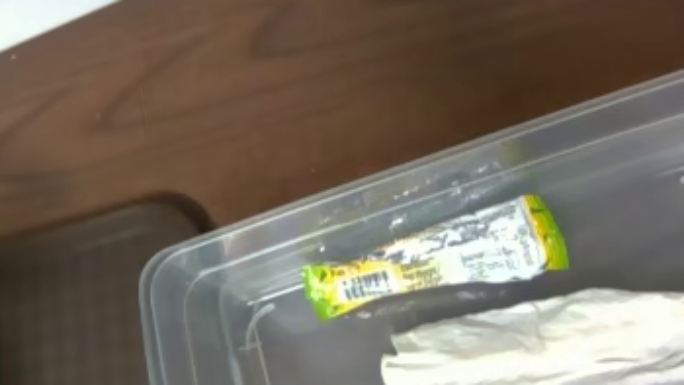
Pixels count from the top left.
> is the camera less than 50 cm away from the surface at (446, 227)
Yep.
> Does the surface at (464, 206) lie farther from the camera than the surface at (360, 45)?
Nope.
> Answer this for the image: the surface at (630, 92) closer to the camera than the surface at (200, 90)?
Yep.
